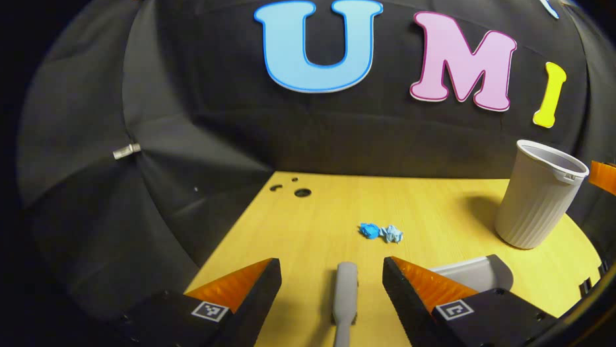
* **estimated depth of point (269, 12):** 41.8 cm
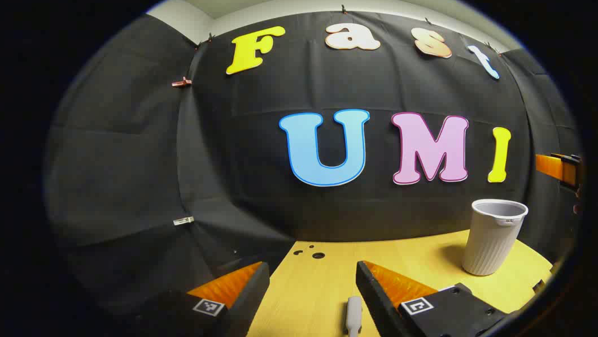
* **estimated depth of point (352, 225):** 72.4 cm
